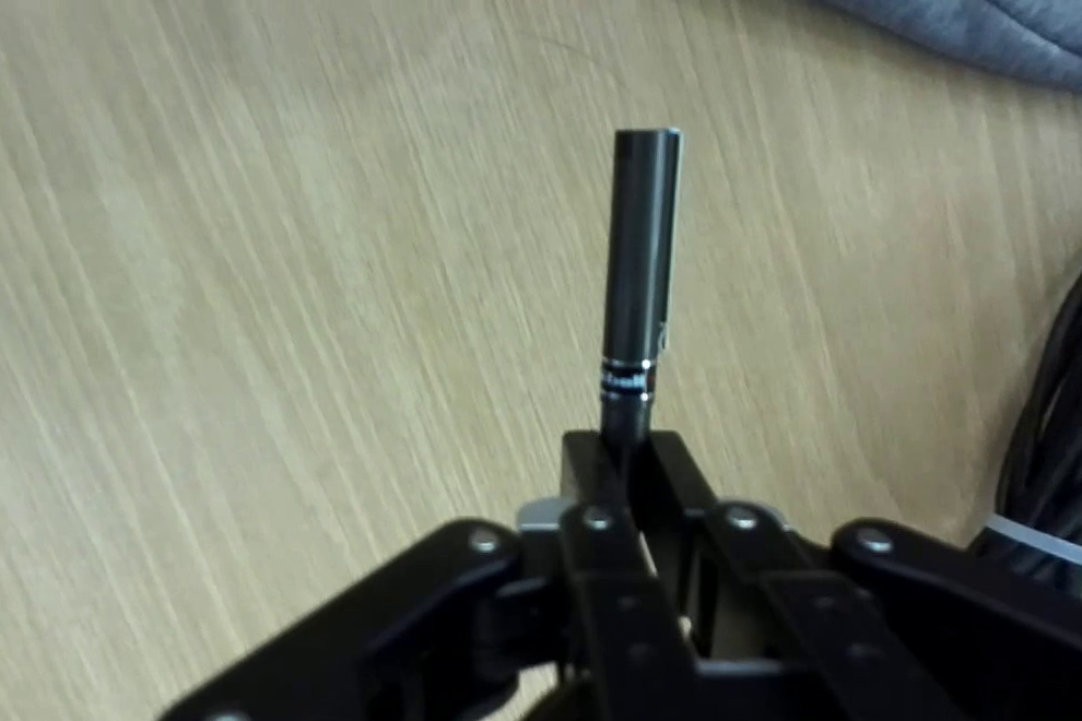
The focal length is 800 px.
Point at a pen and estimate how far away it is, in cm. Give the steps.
Location: (645, 149)
Endpoints: (628, 464), (649, 130)
Size in the image = √((649 − 628)² + (464 − 130)²) = 335 px
Actual size ≈ 6.3 cm
Depth = focal length × actual size ÷ size in the image = 800 × 6.3 ÷ 335 = 15.0 cm
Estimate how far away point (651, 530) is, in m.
0.15
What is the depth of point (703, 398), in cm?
25.4
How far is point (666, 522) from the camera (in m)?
0.14
